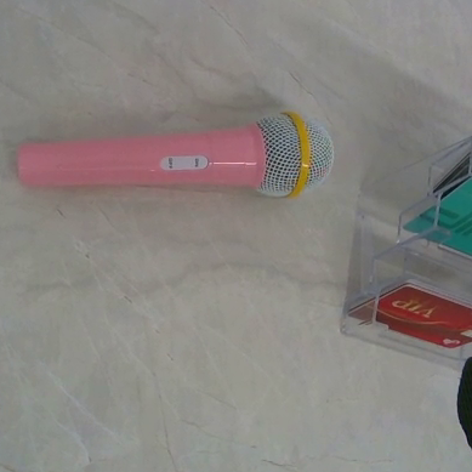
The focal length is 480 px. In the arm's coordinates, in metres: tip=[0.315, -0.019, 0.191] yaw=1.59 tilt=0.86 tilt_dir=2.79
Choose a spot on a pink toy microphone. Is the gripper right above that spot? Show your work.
Pink toy microphone: at (279, 155)
Spot straight below the gripper: (94, 373)
Offset right in the image ≈ 0.085 m
Offset up in the image ≈ 0.114 m
Image right, in the arm's axes = (cos(yaw), sin(yaw)) = (cos(1.59), sin(1.59)) = (-0.019, 1.000)
Image up, in the arm's axes = (-sin(yaw), cos(yaw)) = (-1.000, -0.019)
Move = offset right × image right + offset up × image up = 0.085 × (-0.019, 1.000) + 0.114 × (-1.000, -0.019) = (-0.116, 0.083) m
New position = tip + move = (0.315, -0.019) + (-0.116, 0.083) = (0.199, 0.064) m
Length of the move = √((-0.116)² + 0.083²) = 0.143 m
Lined up (within 0.02 m)? 0.143 ≥ 0.02, so no
